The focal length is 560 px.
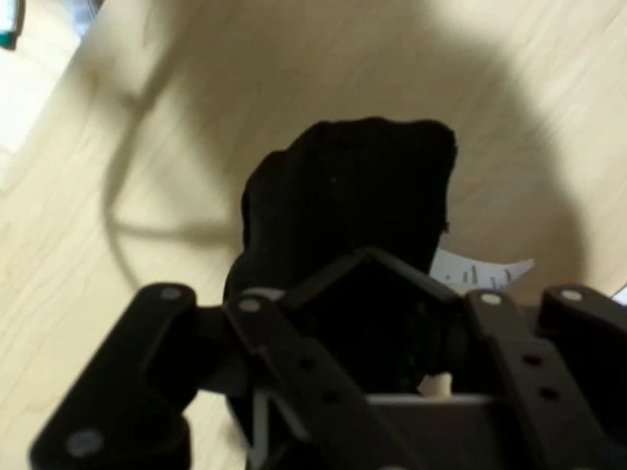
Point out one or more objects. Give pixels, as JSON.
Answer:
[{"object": "glove", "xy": [352, 191]}]

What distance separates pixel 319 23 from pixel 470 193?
0.143 metres

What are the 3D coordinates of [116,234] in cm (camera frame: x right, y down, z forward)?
(-11.7, 0.0, 32.1)

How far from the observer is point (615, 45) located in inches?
13.65

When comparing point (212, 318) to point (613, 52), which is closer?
point (212, 318)

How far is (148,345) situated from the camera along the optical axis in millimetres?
106

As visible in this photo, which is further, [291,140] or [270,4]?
[291,140]

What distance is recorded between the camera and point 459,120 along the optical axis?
343mm

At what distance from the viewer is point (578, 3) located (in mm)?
332

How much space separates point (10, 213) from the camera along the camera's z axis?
0.995ft

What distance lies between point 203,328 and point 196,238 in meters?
0.217

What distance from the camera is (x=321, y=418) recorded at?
0.085m

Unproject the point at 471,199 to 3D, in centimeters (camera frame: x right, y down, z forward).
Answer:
(9.9, -2.2, 36.5)

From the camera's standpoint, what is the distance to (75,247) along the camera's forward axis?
318mm

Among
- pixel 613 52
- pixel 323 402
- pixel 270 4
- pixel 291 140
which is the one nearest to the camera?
pixel 323 402

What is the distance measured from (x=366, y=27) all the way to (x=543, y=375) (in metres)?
0.252

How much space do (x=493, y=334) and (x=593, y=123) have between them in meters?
0.294

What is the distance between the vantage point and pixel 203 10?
0.944 feet
